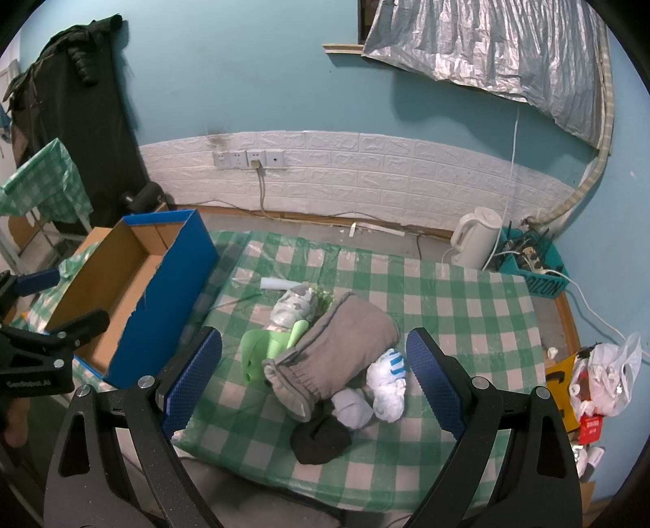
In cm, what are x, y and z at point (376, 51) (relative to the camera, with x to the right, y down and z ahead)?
(17.7, -59.0, 49.7)

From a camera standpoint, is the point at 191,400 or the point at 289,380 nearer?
the point at 191,400

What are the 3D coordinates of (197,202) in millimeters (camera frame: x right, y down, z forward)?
(-614, -325, 1208)

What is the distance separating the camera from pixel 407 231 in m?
1.042

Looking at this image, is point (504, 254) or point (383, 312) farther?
point (504, 254)

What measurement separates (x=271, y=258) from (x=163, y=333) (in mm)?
233

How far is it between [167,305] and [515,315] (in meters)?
0.581

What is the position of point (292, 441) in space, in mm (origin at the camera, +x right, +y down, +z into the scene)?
(-23, 197, 227)

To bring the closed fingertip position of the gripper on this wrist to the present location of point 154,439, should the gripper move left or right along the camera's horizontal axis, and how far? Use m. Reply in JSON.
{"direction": "left", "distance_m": 0.044}

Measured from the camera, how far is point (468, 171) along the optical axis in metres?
0.770

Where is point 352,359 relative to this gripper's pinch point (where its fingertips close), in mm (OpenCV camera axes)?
(46, 78, 153)

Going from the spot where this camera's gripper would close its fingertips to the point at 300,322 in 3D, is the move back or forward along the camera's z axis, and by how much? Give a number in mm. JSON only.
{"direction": "forward", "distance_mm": 195}

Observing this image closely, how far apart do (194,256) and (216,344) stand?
1.083 ft

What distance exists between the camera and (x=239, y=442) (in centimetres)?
24.4

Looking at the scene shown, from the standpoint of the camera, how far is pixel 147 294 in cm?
27.6

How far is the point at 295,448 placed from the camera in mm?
218

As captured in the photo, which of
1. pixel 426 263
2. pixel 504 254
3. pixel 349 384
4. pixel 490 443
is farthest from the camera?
pixel 504 254

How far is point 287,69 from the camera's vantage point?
0.661 meters

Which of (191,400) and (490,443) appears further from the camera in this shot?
(191,400)

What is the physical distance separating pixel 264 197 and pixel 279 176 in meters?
0.137

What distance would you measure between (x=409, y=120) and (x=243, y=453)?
951mm

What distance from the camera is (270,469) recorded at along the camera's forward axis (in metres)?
0.216

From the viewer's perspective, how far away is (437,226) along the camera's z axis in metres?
0.990

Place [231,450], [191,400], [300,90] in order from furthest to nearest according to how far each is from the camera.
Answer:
[300,90]
[231,450]
[191,400]

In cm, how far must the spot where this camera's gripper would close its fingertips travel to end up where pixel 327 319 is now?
21.9

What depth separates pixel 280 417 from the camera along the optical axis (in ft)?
0.908

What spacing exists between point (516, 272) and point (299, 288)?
842 mm
